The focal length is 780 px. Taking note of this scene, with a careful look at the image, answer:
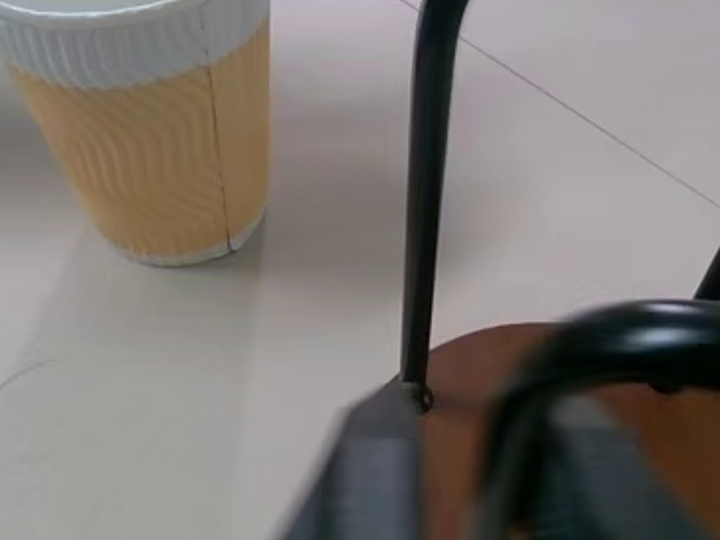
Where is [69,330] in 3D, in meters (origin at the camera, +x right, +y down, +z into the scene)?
(-0.081, 0.017, 0.217)

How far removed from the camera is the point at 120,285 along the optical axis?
9.00 inches

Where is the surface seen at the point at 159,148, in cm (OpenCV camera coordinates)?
(-5.0, -3.0, 19.7)

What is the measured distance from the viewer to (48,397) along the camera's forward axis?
0.661 ft

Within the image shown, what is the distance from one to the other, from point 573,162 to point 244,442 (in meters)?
0.145

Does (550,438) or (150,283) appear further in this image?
(150,283)

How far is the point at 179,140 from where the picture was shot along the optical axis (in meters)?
0.196

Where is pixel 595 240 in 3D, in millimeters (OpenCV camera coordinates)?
(73, -9, 238)

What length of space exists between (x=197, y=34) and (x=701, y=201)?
0.545 feet

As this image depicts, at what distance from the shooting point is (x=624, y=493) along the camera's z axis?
70 millimetres

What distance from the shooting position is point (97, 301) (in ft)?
0.736

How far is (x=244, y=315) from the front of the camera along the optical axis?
0.223 m

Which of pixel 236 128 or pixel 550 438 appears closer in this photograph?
pixel 550 438

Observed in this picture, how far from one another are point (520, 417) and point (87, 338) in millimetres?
167

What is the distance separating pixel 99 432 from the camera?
195 millimetres

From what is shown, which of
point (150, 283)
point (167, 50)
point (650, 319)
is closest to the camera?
point (650, 319)

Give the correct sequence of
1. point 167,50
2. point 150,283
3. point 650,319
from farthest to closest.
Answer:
point 150,283 → point 167,50 → point 650,319

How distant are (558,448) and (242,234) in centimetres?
17.2

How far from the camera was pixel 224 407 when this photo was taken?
0.201 meters

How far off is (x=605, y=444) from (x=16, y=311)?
0.620 ft

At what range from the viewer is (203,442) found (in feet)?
0.635

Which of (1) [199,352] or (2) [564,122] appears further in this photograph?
(2) [564,122]
